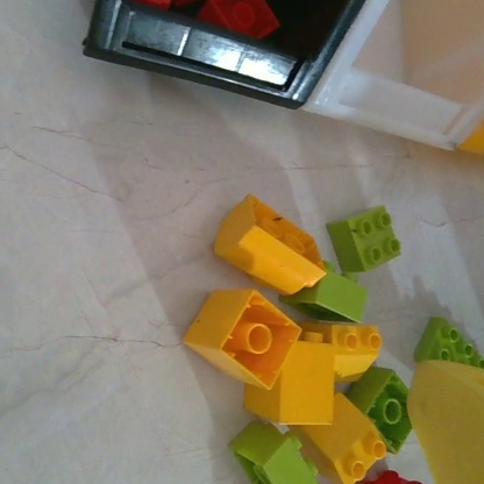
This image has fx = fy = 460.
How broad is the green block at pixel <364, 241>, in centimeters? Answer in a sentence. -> The physical width of the green block at pixel <364, 241> comes out to 3.6 cm.
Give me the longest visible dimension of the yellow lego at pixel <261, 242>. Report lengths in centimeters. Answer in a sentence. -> Measured along its longest side, the yellow lego at pixel <261, 242> is about 5.5 cm.
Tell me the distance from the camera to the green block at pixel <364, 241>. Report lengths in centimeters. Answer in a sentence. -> The green block at pixel <364, 241> sits 26.3 cm from the camera.
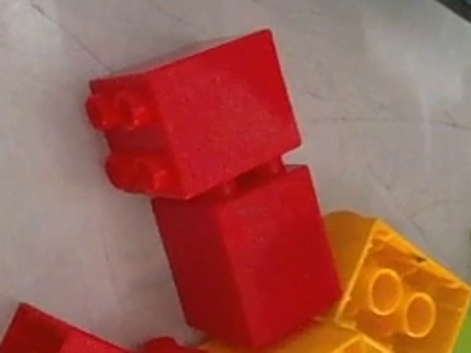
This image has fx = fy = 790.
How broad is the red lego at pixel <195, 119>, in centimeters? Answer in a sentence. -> The physical width of the red lego at pixel <195, 119> comes out to 3.2 cm.
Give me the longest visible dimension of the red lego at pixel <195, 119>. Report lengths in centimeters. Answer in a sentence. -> Measured along its longest side, the red lego at pixel <195, 119> is about 4.6 cm.
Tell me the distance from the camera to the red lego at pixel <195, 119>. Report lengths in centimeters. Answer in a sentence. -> The red lego at pixel <195, 119> sits 18.7 cm from the camera.
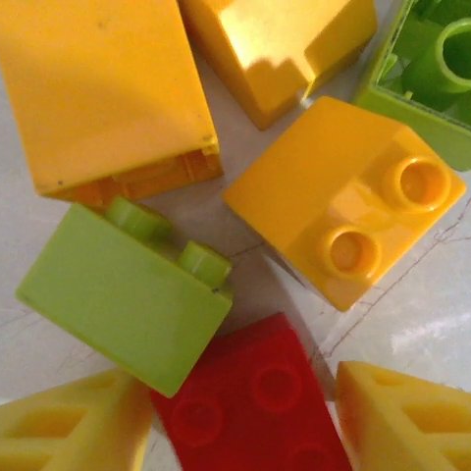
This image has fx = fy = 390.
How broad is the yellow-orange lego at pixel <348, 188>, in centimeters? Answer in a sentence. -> The physical width of the yellow-orange lego at pixel <348, 188> comes out to 3.1 cm.
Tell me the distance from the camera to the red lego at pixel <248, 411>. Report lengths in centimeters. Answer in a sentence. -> The red lego at pixel <248, 411> sits 7.1 cm from the camera.
